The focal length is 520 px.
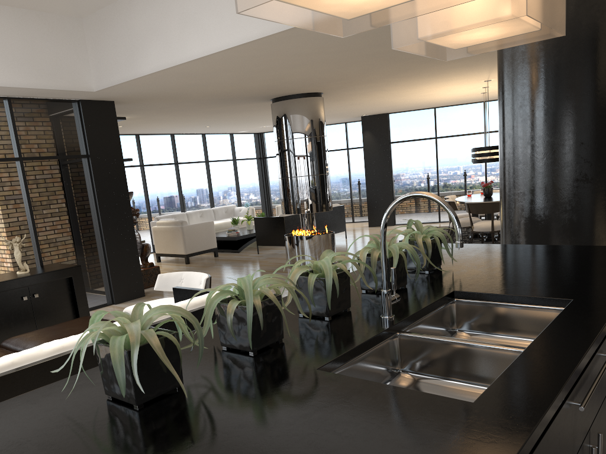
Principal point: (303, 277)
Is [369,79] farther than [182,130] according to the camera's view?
No

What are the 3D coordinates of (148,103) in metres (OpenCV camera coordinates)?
(-2.24, -2.52, 7.60)

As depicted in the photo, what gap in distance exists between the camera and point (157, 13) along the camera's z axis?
528cm

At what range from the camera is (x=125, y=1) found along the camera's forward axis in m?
5.56

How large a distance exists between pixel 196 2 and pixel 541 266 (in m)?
4.18

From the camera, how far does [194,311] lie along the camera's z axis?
3.42 m

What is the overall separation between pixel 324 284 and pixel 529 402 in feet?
2.75

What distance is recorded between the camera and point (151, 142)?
482 inches

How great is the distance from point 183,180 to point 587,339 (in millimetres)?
12470

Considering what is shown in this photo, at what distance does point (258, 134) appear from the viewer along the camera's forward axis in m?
14.9

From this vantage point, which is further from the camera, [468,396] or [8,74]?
[8,74]

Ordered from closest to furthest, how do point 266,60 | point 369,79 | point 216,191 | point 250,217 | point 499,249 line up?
point 499,249 → point 266,60 → point 369,79 → point 250,217 → point 216,191

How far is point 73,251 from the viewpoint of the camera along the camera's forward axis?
6847 millimetres

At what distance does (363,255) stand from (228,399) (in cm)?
99

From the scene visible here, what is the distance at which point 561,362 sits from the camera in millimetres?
1268

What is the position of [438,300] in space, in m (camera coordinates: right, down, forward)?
(0.50, 0.09, 1.93)

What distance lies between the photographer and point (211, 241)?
10596 millimetres

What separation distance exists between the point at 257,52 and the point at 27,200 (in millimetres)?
3397

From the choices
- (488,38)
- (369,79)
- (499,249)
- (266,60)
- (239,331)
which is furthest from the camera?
(369,79)

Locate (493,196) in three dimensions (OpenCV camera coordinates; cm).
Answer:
(355, -150, 972)

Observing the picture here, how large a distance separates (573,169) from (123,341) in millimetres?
3427

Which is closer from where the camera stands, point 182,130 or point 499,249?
point 499,249

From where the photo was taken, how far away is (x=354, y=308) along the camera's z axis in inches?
75.3
